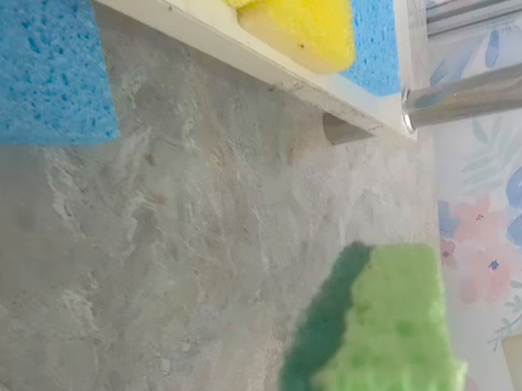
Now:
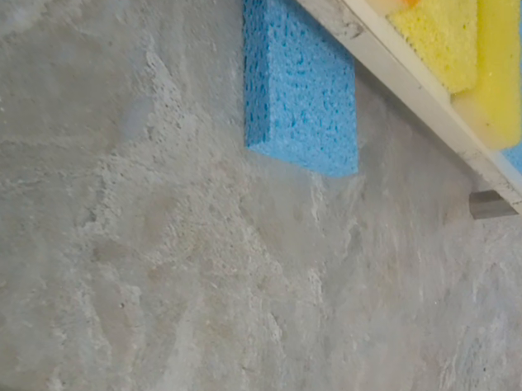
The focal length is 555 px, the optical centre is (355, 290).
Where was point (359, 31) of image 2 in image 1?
out of view
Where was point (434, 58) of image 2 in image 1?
out of view
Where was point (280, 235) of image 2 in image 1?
out of view
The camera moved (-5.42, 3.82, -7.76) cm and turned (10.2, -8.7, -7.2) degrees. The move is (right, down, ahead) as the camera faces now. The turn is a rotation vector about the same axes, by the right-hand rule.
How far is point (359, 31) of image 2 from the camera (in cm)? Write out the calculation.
Match in image 1: out of view, so can't triangulate
Depth: about 23.5 cm
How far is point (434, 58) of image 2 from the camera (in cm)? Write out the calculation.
Match in image 1: out of view, so can't triangulate
Depth: about 27.5 cm
